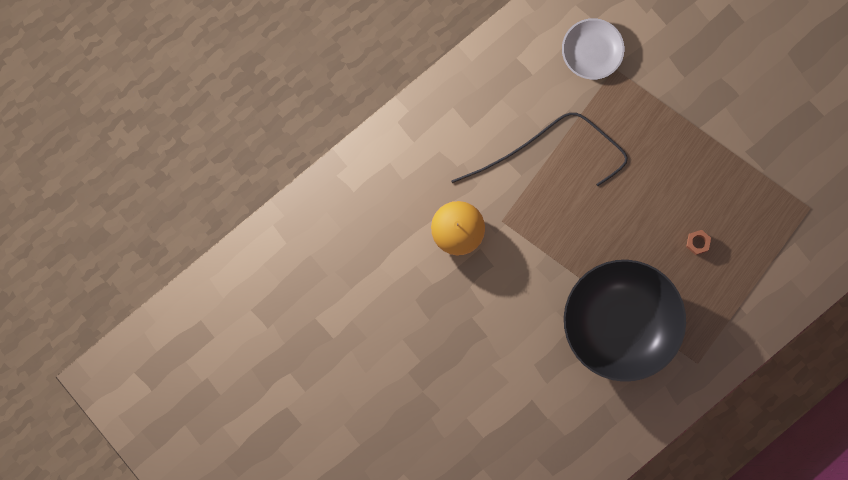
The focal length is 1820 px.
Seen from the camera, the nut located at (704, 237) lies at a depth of 8.9 ft.
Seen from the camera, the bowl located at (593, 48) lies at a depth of 9.0 ft.
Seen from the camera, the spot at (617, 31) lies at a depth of 9.0 ft.
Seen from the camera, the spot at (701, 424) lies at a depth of 11.9 ft.
